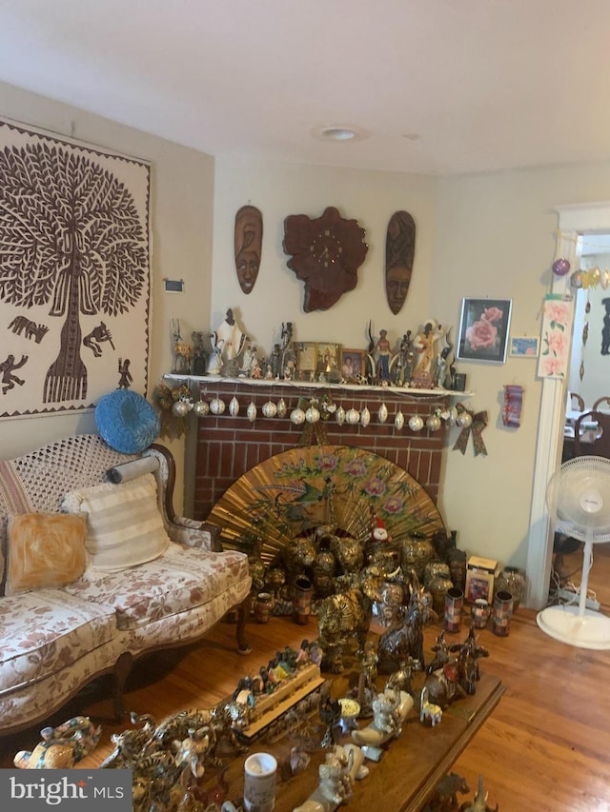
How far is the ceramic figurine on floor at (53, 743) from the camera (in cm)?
138.0
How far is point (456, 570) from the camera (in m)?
3.33
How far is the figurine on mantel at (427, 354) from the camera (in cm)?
345.3
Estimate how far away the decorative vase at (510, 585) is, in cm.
327.0
